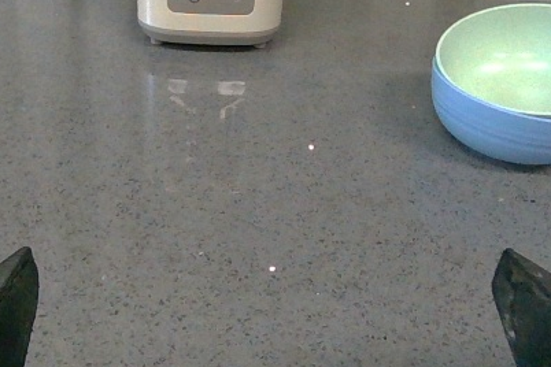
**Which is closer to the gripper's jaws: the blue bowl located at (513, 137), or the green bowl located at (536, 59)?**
blue bowl

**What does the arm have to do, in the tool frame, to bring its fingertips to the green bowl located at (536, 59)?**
26.1 cm right, 8.7 cm down, 34.6 cm forward

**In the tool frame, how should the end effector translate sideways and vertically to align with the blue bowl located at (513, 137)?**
19.8 cm right, 10.6 cm down

